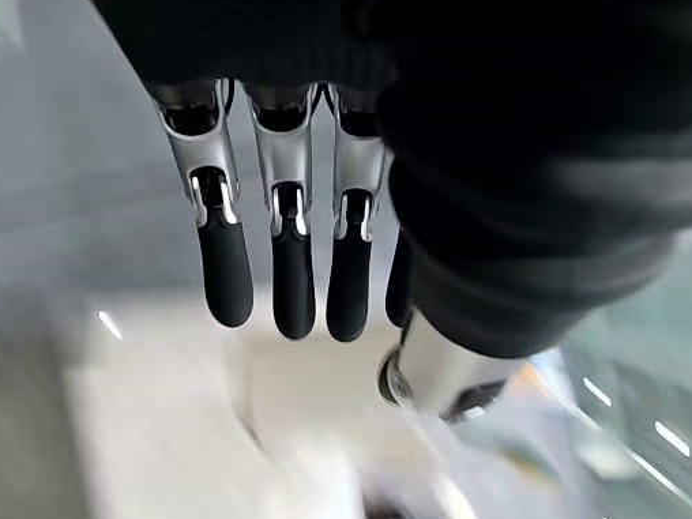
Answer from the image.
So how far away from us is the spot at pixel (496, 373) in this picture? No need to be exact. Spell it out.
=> ten centimetres
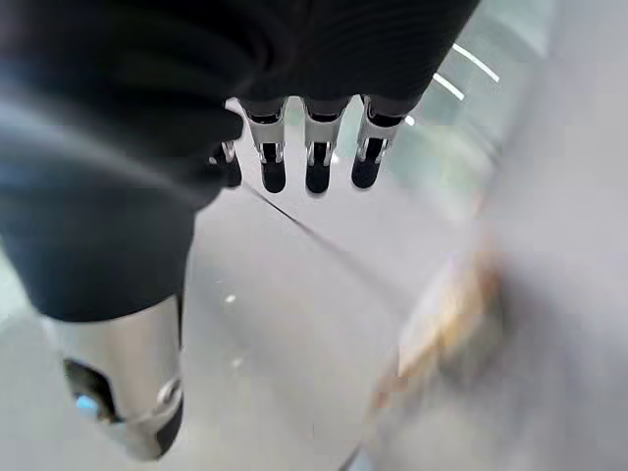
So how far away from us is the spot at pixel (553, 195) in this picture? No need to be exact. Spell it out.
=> thirty-four centimetres
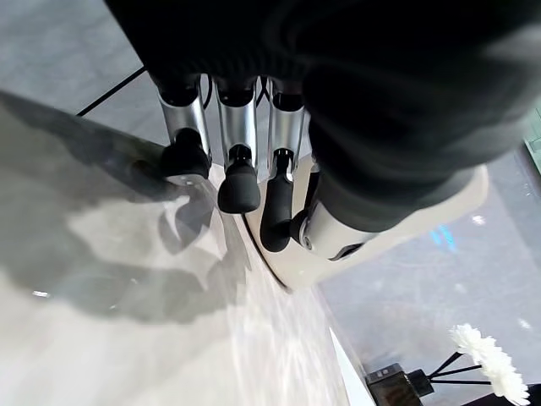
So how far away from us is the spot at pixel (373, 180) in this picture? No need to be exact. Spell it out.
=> six centimetres
